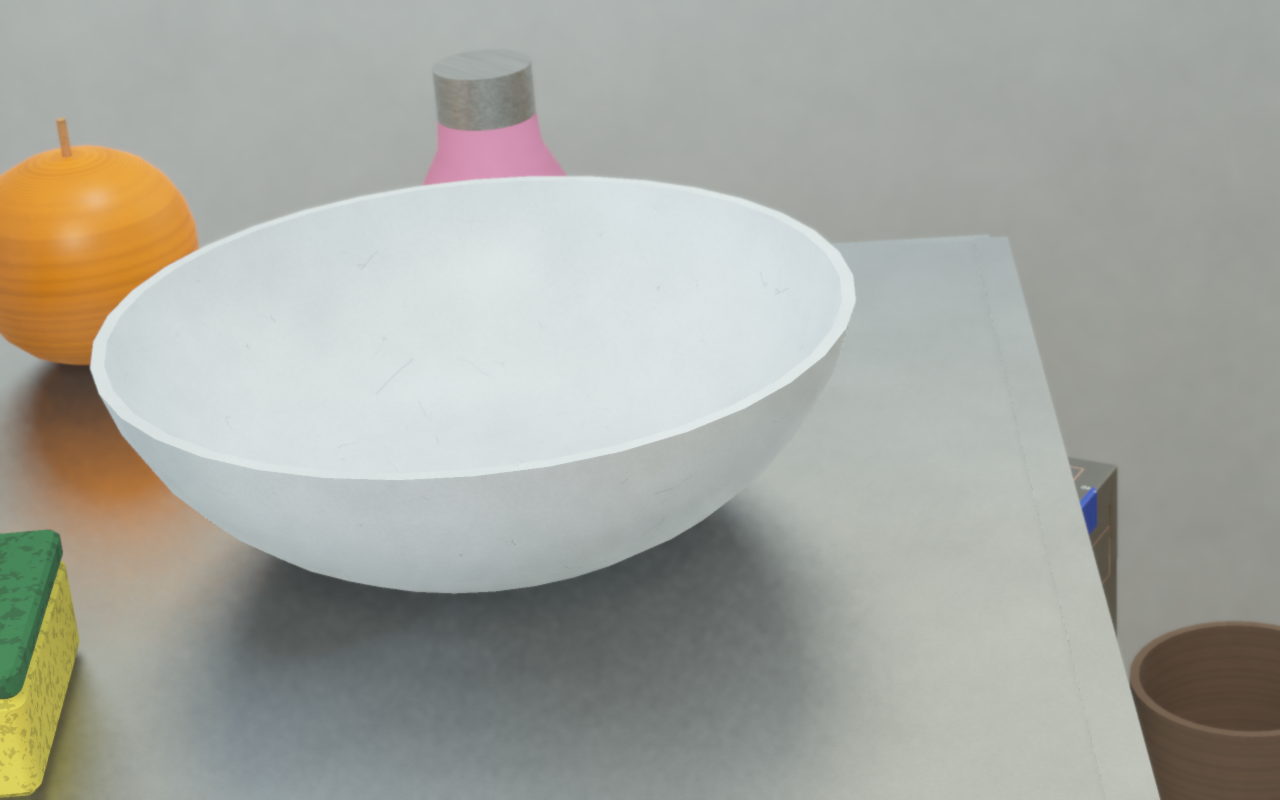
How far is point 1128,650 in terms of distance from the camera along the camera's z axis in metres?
1.30

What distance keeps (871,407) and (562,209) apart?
0.09 meters

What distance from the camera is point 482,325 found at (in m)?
0.66

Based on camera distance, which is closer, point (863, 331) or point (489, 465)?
point (489, 465)

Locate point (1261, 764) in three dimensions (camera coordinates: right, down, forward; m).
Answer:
(0.195, 0.114, 0.821)

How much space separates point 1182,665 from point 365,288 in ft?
1.17

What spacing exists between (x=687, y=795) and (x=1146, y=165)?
74.9cm

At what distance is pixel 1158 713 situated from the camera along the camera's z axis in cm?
83.3

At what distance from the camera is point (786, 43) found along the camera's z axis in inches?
47.05

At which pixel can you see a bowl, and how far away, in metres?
(478, 374), 0.656 metres

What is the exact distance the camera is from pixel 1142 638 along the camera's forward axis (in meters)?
1.29

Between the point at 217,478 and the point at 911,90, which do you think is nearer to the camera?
the point at 217,478

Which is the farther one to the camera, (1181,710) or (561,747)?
(1181,710)

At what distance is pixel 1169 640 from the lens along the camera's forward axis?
0.88 metres

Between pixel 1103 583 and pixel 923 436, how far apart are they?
234 millimetres

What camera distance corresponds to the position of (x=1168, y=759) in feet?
2.74

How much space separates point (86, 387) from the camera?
27.31 inches

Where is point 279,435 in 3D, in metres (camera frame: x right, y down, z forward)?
(-0.087, 0.009, 0.628)
